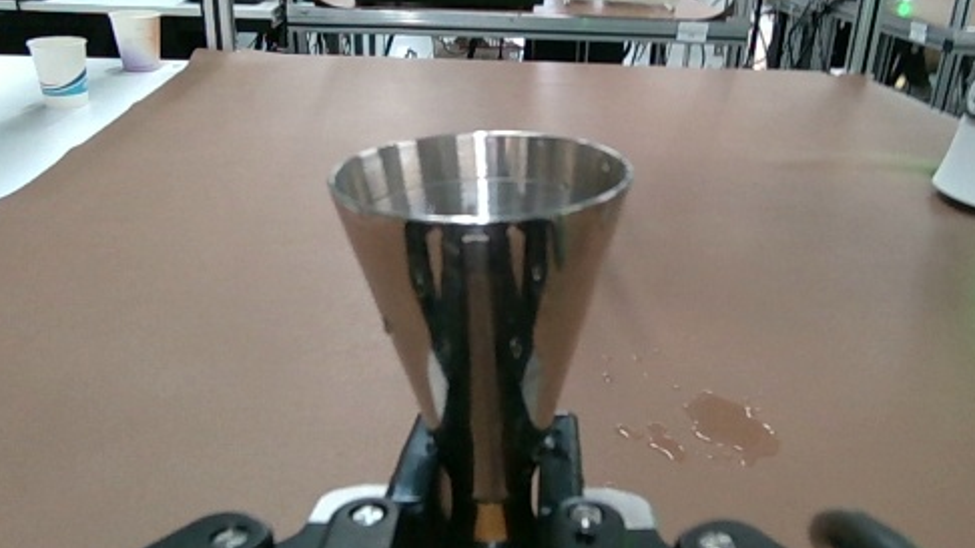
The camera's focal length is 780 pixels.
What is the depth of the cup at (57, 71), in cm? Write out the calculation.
Actual span ≈ 9.1 cm
Endpoints: (55, 36), (59, 106)
Apparent span = sqrt((59 - 55)^2 + (106 - 36)^2) = 70 px
Distance = focal length * actual span / apparent span = 780 * 9.1 / 70 = 101.4 cm
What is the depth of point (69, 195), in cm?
72.5
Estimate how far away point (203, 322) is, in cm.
53.6
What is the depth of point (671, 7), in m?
2.188
